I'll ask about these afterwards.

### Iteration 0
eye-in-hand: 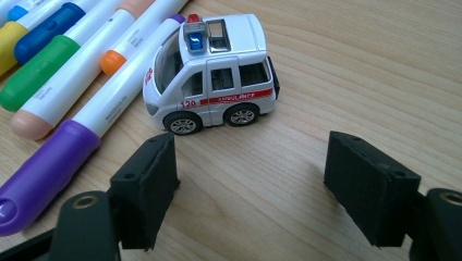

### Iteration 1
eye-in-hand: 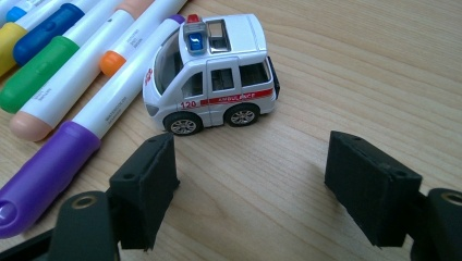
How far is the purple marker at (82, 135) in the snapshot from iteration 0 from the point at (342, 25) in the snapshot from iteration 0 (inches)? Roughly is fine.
7
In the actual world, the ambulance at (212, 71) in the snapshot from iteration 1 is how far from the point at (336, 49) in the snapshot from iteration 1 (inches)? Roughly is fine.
4

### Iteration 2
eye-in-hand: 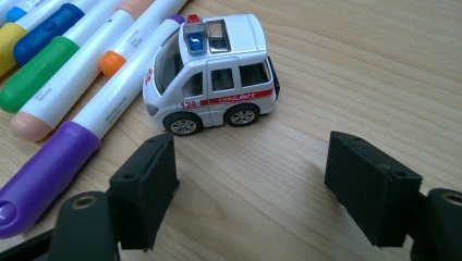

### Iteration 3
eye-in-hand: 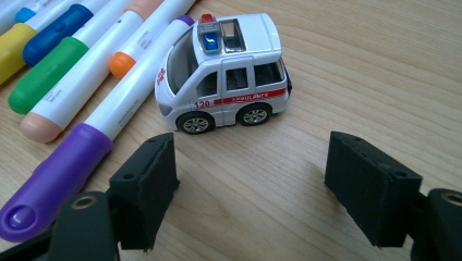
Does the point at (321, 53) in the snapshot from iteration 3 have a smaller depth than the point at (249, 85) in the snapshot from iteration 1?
No.
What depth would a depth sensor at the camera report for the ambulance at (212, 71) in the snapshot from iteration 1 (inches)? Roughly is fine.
3
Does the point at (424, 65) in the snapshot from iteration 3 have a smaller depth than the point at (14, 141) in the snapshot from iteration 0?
No.
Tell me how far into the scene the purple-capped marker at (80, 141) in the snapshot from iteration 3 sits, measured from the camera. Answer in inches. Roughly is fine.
4
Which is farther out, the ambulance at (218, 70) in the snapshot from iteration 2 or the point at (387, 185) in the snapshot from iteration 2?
ambulance at (218, 70) in the snapshot from iteration 2
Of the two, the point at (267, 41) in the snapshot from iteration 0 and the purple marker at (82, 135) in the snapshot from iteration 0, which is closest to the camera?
purple marker at (82, 135) in the snapshot from iteration 0
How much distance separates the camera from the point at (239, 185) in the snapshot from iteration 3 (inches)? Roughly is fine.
4
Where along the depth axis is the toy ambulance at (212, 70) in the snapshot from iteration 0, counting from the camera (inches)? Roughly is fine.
3
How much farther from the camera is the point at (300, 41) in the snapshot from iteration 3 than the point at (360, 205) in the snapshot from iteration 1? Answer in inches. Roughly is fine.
3
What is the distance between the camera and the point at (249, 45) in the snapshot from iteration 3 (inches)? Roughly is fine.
4
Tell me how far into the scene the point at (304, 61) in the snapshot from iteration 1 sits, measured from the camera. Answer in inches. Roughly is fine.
6
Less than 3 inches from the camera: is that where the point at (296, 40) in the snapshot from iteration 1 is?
No.
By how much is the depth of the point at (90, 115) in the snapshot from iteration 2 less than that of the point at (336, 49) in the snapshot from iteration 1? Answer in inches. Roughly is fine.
2
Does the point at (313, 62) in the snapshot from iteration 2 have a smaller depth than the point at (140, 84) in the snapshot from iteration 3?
No.
